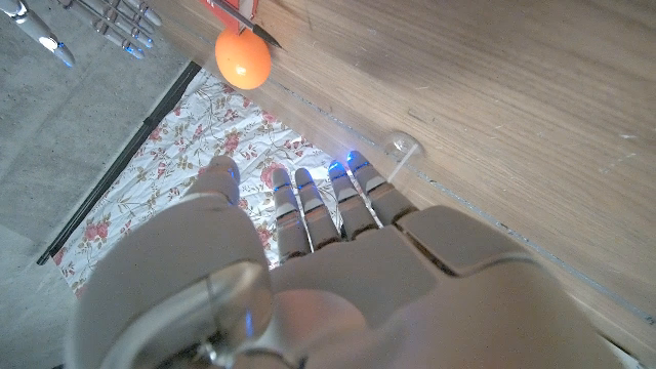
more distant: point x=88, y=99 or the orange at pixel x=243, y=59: point x=88, y=99
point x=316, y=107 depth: 41.9 cm
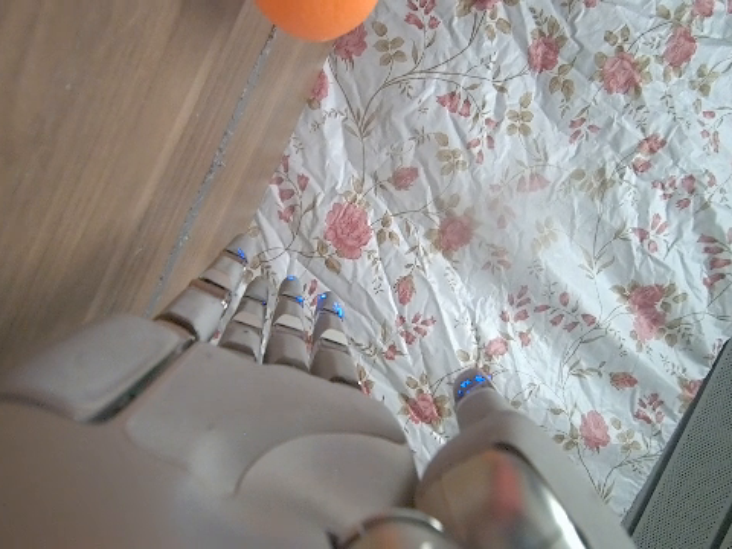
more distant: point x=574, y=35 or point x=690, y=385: point x=690, y=385
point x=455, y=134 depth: 55.7 cm
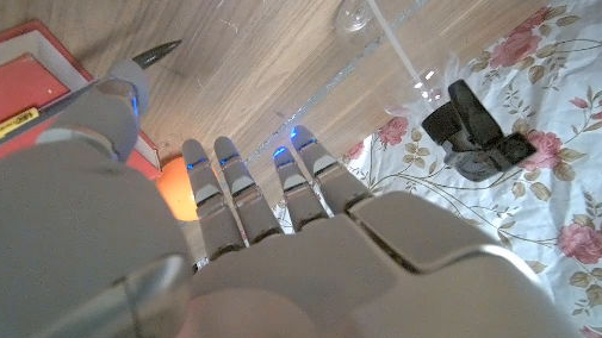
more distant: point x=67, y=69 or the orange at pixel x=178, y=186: the orange at pixel x=178, y=186
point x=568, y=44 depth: 44.1 cm
